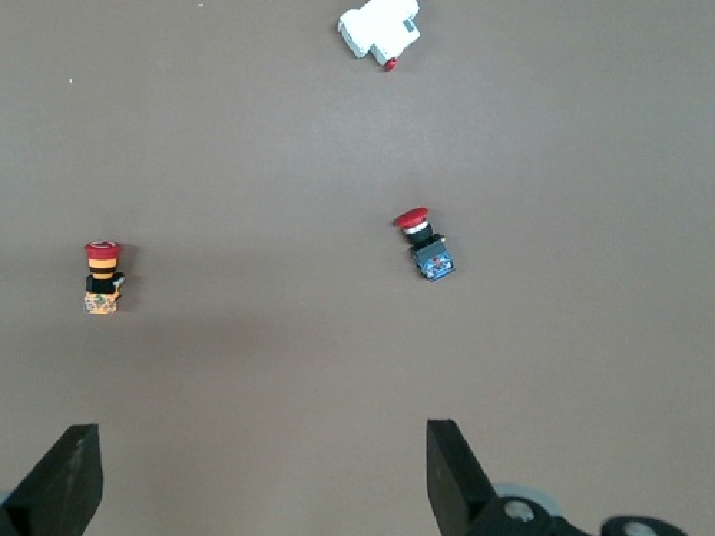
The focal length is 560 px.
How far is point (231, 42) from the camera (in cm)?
61.4
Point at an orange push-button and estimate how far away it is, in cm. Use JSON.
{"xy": [103, 278], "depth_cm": 61.0}
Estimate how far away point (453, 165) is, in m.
0.632
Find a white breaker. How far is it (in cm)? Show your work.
Location: (381, 23)
Edges: (353, 51), (418, 2)
Span in pixels = √((418 − 353)² + (51 − 2)²) = 81 px
Real span ≈ 8.3 cm
Distance from the camera = focal length × real span ÷ span in pixels = 560 × 8.3 ÷ 81 = 57.4 cm
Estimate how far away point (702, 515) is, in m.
0.679
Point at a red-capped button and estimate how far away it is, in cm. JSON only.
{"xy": [424, 244], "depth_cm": 62.0}
